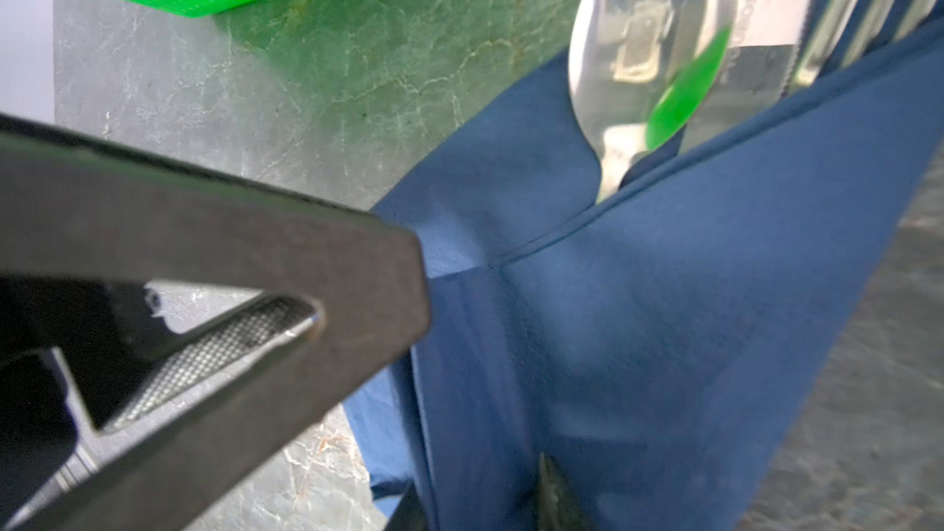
Query: How much do I need to move up or down, in my own frame, to center the gripper on the spoon at (635,104)?
(1) up: 3 inches
(2) down: 3 inches
Result: (1)
Query: With respect to the gripper, is the spoon at (635,104) located on the left or on the right?
(1) right
(2) left
Result: (1)
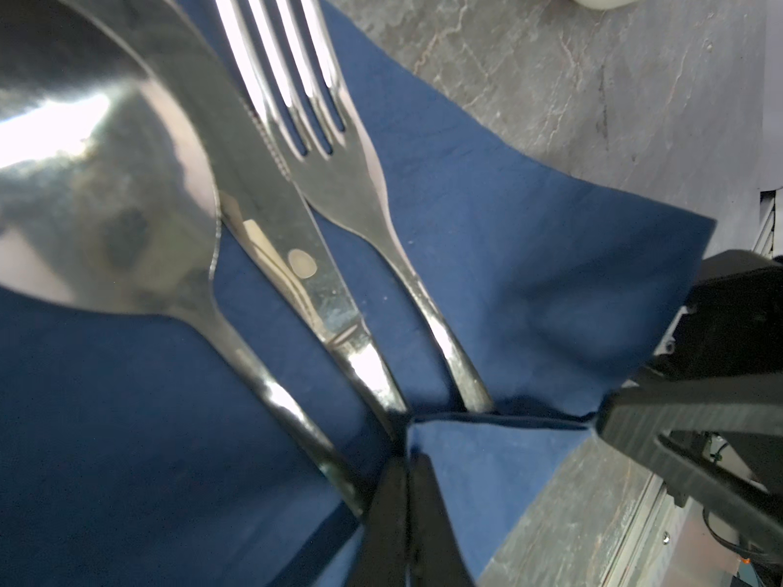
Query: How much do I need to move up or down, in my own frame, to center the gripper on the fork at (338,176)?
(1) down: 3 inches
(2) up: 3 inches
Result: (2)
Query: With respect to the gripper, is the spoon at (74,204) located on the left or on the right?
(1) left
(2) right
Result: (1)
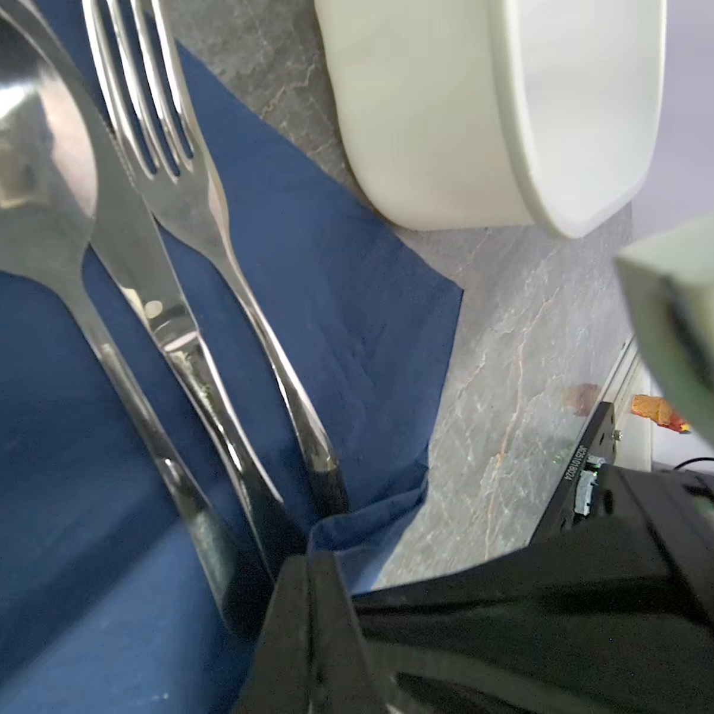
Query: How much do I need to move up or down, in my own frame, to center the gripper on the fork?
(1) up: 3 inches
(2) down: 3 inches
Result: (1)
Query: With respect to the gripper, is the fork located on the left or on the right?
(1) right
(2) left
Result: (2)
